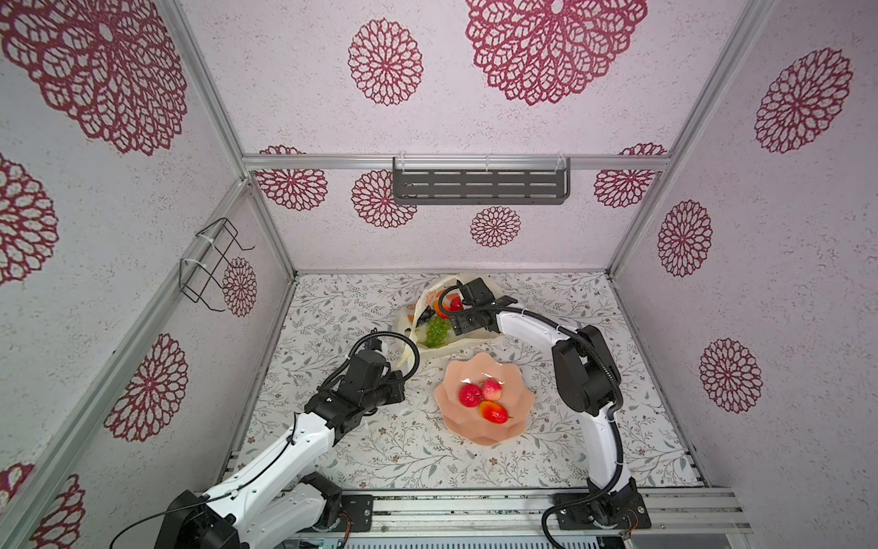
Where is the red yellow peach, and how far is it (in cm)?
(493, 390), 88.5 cm
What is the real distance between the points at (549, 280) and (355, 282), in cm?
69.5
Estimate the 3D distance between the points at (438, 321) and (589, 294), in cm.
54.1
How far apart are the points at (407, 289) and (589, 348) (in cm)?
69.7
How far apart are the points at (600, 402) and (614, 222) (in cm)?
75.4
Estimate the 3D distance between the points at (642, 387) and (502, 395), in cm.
40.6
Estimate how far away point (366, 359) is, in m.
0.630
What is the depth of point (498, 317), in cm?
73.0
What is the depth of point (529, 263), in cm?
127.6
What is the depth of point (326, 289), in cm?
118.5
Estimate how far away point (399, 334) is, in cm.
63.6
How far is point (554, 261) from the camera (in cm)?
127.0
